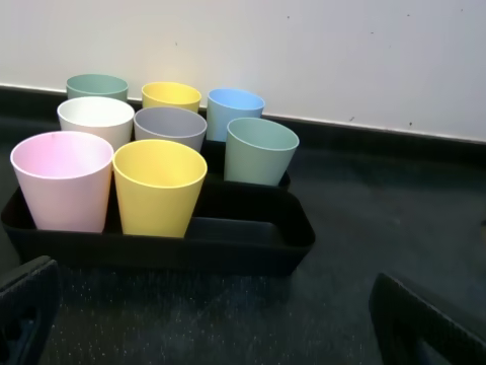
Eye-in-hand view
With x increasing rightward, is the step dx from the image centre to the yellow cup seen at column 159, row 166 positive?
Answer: no
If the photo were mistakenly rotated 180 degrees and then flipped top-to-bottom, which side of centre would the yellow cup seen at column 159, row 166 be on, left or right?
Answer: right
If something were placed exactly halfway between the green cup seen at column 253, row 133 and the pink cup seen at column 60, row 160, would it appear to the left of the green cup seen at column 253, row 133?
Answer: yes
